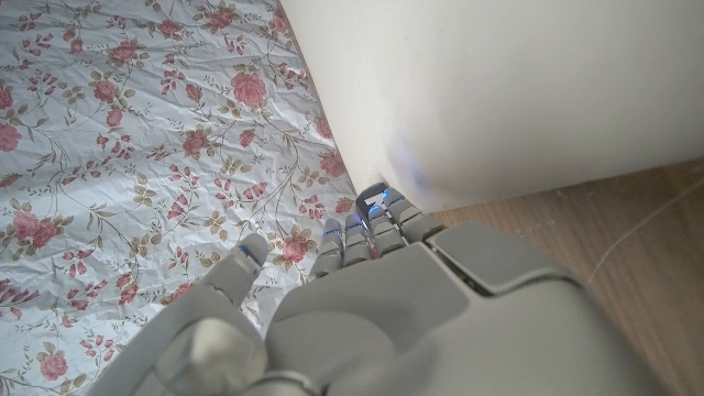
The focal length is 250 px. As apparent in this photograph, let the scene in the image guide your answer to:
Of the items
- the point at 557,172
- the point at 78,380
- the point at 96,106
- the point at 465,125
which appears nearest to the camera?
the point at 557,172

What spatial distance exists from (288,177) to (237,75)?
0.912 ft

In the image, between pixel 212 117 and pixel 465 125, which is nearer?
pixel 465 125

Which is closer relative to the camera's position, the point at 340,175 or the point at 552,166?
the point at 552,166

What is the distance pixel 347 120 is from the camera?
35.2 centimetres

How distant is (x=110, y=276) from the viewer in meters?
0.51

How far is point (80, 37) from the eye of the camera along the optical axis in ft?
1.99

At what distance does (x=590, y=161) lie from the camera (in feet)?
0.28

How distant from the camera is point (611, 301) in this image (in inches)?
3.93

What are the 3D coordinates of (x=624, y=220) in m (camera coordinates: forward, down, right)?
(0.085, 0.005, 0.096)

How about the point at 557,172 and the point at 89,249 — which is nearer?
the point at 557,172

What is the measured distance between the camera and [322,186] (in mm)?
590

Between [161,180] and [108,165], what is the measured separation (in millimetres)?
125

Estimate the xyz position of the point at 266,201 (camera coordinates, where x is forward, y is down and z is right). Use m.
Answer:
(0.564, -0.004, -0.182)

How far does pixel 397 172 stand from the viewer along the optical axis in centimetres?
24.9

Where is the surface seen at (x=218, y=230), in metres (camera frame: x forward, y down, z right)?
(0.549, 0.055, -0.286)

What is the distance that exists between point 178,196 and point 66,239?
0.780ft

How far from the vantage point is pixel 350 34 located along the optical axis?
236 millimetres

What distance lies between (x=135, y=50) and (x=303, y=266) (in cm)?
64.1

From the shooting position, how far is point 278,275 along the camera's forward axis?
0.54 meters

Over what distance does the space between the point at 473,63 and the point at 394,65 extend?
78mm

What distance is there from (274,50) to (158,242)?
1.662 ft

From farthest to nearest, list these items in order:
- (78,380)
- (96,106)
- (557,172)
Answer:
1. (96,106)
2. (78,380)
3. (557,172)
